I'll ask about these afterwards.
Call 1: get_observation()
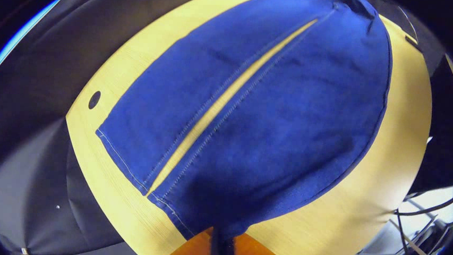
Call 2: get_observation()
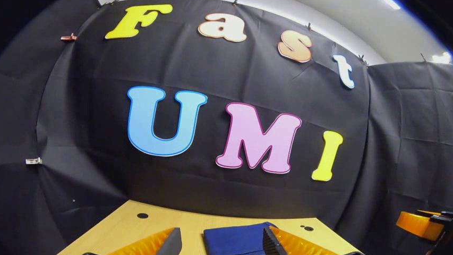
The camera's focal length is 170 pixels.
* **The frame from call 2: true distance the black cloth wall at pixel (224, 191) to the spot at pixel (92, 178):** 26.0 inches
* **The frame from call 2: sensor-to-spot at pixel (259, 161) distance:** 28.1 inches
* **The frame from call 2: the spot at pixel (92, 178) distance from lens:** 23.7 inches
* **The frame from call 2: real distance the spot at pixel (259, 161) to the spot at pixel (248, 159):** 2.0 inches
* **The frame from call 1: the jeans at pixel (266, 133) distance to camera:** 7.8 inches
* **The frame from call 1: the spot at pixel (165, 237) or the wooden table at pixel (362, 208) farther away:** the spot at pixel (165, 237)
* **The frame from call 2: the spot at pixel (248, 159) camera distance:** 27.5 inches
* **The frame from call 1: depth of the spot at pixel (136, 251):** 7.3 inches
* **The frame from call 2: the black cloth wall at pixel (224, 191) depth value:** 27.4 inches
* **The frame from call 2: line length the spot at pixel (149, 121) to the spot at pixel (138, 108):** 3.4 inches
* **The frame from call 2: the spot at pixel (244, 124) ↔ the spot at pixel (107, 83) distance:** 25.7 inches
